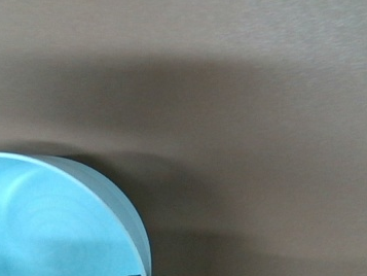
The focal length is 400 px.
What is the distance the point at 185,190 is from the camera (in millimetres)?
194

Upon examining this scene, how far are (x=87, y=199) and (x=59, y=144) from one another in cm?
3.2

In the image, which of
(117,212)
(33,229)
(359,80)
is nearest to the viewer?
(117,212)

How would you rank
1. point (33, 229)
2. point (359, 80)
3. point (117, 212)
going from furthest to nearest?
point (33, 229)
point (359, 80)
point (117, 212)

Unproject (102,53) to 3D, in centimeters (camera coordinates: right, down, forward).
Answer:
(-3.8, -3.9, 18.6)

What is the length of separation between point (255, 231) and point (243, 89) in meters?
0.069

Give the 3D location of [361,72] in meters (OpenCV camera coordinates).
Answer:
(0.077, -0.028, 0.174)

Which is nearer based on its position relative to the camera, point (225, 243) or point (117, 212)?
point (117, 212)

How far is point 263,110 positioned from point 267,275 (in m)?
0.082

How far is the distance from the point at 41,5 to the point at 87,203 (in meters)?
0.095

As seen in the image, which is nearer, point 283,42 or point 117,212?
point 117,212

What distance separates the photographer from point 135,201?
198mm

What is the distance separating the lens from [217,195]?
0.631ft

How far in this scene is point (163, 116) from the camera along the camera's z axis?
0.189 m

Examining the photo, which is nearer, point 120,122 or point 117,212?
point 117,212

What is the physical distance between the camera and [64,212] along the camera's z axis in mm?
192

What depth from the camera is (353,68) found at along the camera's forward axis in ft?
0.572

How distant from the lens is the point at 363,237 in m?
0.187

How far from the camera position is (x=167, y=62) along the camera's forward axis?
184 millimetres

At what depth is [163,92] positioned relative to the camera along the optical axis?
187 millimetres

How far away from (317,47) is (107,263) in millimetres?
140

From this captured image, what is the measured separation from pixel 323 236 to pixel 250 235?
3.4cm

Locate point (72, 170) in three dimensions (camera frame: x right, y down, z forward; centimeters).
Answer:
(-4.6, 1.3, 16.2)
